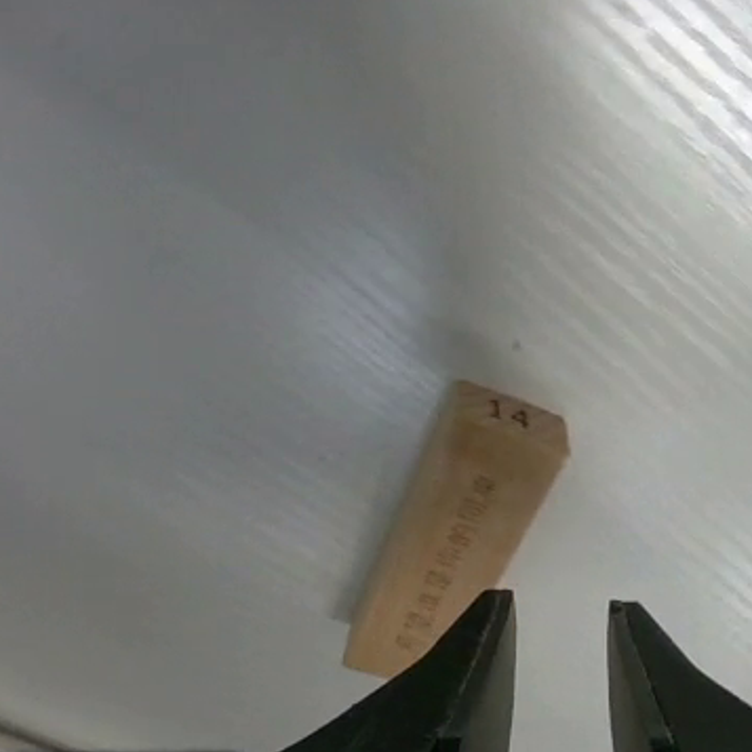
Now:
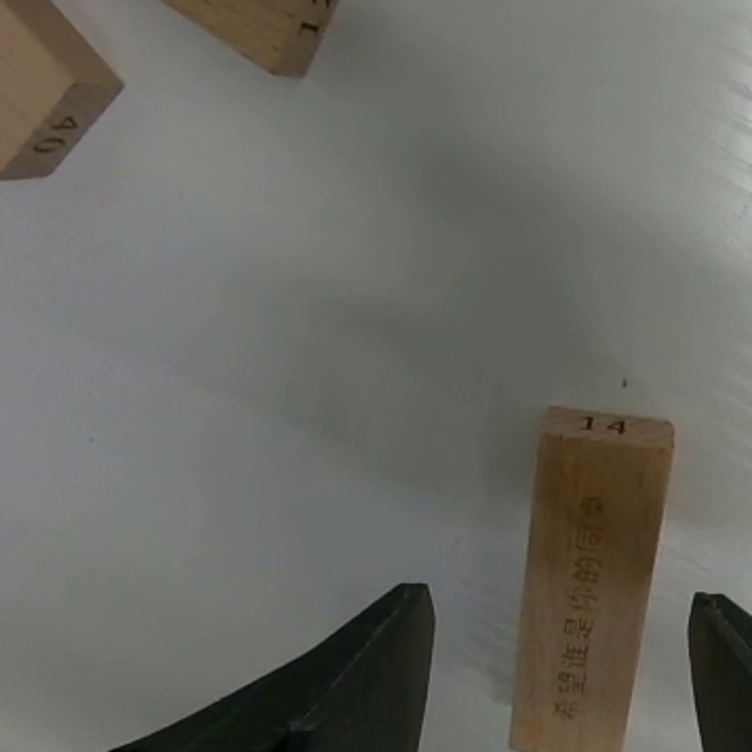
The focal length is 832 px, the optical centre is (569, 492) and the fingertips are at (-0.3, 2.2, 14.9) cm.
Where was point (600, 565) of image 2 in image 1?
[475, 534]
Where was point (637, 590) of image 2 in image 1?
[500, 561]
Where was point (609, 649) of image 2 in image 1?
[462, 600]
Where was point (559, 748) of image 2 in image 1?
[392, 671]
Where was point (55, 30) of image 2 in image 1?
out of view
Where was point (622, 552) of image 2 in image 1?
[497, 529]
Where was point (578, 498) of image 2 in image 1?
[472, 475]
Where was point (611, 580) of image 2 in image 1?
[481, 548]
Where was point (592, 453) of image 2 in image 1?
[497, 443]
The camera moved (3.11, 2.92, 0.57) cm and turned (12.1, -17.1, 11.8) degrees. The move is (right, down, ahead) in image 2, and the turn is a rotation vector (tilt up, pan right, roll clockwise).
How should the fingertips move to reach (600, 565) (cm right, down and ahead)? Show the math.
In image 1: (475, 534)
Lens distortion: small
Without the rotation = (475, 534) rotated by (-12.1, 17.1, -11.8) degrees = (756, 710)
Shift in x = 756 - 600 = 156 px
Pixels from centre = 756 - 569 = 187 px
Depth = (focal length · move right - pixels from centre · move ahead) / shift = (832 · 3.11 - 187 · 0.57) / 156 = (2587.52 - 106.59) / 156 = 2480.93 / 156 = 15.9 cm
Right of the camera = (x - centre x) · depth / focal length = (600 - 569) · 15.9 / 832 = 0.6 cm
Down from the camera = (y - centre y) · depth / focal length = (565 - 492) · 15.9 / 832 = 1.4 cm
From the fingertips = (right, down, depth) - fingertips = (0.6, 1.4, 15.9) - (-0.3, 2.2, 14.9) = (0.9, -0.8, 1.0) cm
Between the fingers? maybe
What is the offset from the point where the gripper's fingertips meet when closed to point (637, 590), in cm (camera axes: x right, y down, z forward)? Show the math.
In image 1: (500, 561)
Lens distortion: small
Without the rotation = (500, 561) rotated by (-12.1, 17.1, -11.8) degrees = (789, 735)
Shift in x = 789 - 637 = 152 px
Pixels from centre = 789 - 569 = 220 px
Depth = (focal length · move right - pixels from centre · move ahead) / shift = (832 · 3.11 - 220 · 0.57) / 152 = (2587.52 - 125.4) / 152 = 2462.12 / 152 = 16.2 cm
Right of the camera = (x - centre x) · depth / focal length = (637 - 569) · 16.2 / 832 = 1.3 cm
Down from the camera = (y - centre y) · depth / focal length = (590 - 492) · 16.2 / 832 = 1.9 cm
From the fingertips = (right, down, depth) - fingertips = (1.3, 1.9, 16.2) - (-0.3, 2.2, 14.9) = (1.6, -0.3, 1.3) cm
Between the fingers? maybe
